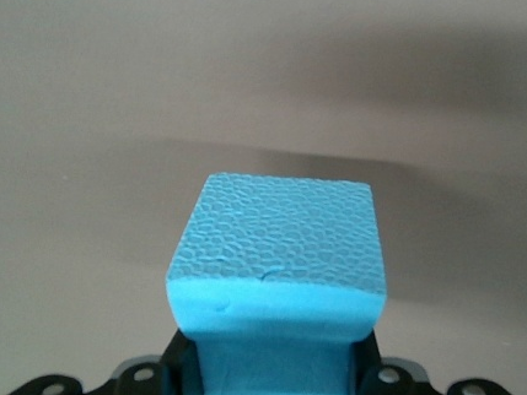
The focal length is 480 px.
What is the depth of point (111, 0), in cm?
22.1
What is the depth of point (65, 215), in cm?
27.5
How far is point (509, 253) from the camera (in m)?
0.25
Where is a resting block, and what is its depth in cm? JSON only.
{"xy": [278, 280], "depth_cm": 12.9}
